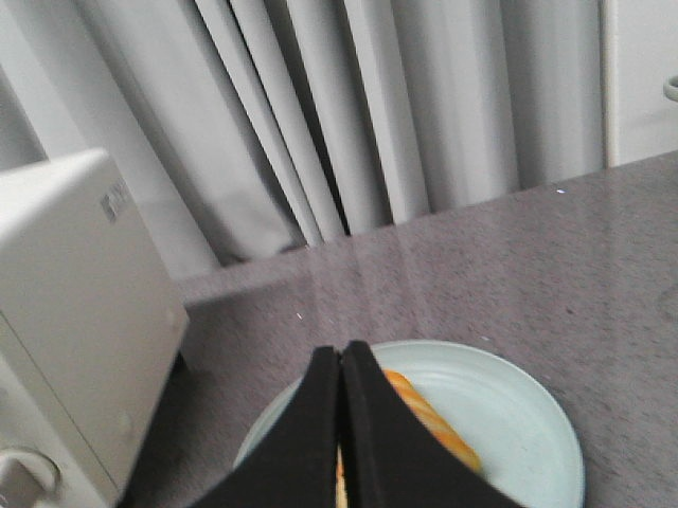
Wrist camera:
**What's the z-distance of the point at column 322, row 436 from the camera?**
approximately 7.7 cm

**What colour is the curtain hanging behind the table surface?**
Light grey

**Guess how far the point at column 600, row 85 is from the lens.**
approximately 58.5 cm

**distance camera the plate at pixel column 519, row 424**
approximately 32.9 cm

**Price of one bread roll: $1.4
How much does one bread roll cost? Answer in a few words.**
$1.4

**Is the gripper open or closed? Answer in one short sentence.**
The gripper is closed.

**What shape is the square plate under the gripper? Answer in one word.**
Round

**Give me the range from the camera to the point at column 331, row 294.**
approximately 53.7 cm

